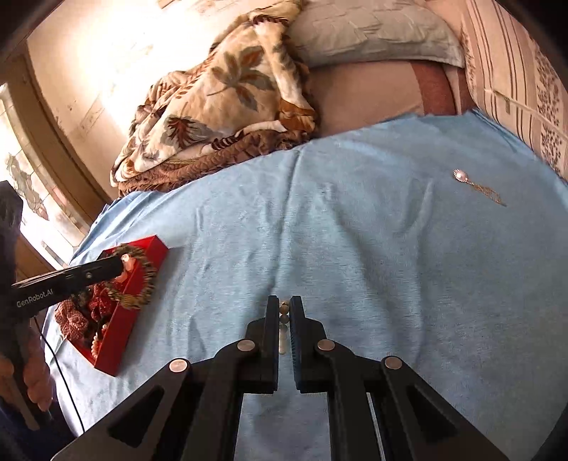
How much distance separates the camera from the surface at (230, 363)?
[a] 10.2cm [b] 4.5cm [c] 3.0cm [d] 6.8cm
[d] 6.8cm
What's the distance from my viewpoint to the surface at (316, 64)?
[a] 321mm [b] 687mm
[a] 321mm
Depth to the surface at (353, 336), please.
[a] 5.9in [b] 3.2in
[a] 5.9in
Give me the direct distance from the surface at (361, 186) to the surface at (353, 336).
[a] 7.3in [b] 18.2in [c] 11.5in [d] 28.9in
[a] 7.3in
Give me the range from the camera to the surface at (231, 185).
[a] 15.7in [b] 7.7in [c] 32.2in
[a] 15.7in
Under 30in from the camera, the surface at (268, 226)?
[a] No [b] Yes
[b] Yes
